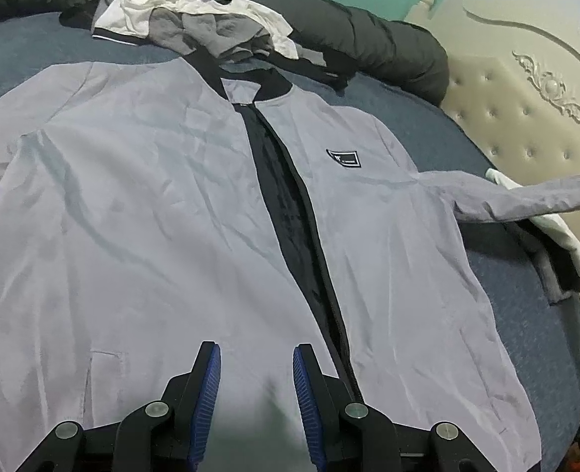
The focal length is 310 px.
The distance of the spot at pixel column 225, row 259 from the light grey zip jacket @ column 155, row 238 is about 2 in.
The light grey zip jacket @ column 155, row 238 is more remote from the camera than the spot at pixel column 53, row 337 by 3 in.
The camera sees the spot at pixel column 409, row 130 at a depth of 27 in.
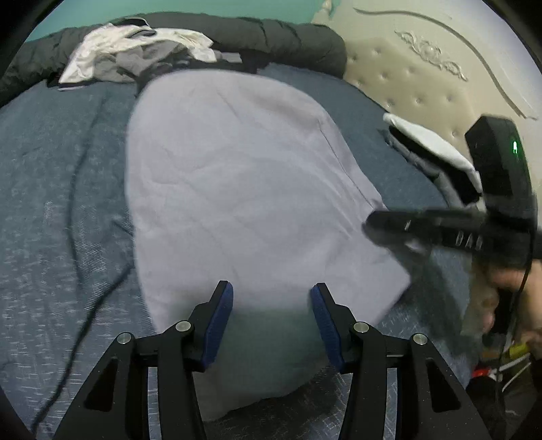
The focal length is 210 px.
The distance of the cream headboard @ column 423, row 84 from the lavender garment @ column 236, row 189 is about 34 in.
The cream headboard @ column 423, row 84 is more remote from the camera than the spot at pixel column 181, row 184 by 13 in.
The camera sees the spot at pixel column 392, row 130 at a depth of 18 in.
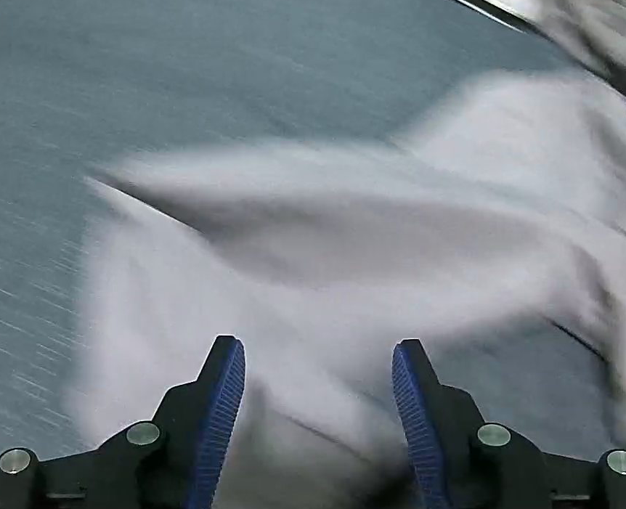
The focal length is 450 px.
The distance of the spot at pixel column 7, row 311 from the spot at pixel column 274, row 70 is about 11 in.
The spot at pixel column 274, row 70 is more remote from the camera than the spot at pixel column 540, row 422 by 5 in.
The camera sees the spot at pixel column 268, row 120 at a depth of 13 in.
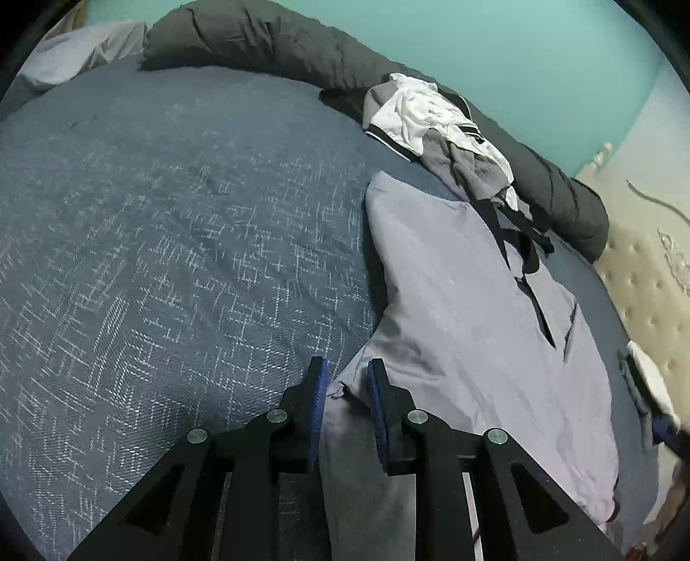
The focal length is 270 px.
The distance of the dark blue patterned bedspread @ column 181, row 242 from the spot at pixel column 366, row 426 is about 6 in.
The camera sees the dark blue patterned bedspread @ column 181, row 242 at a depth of 5 in.
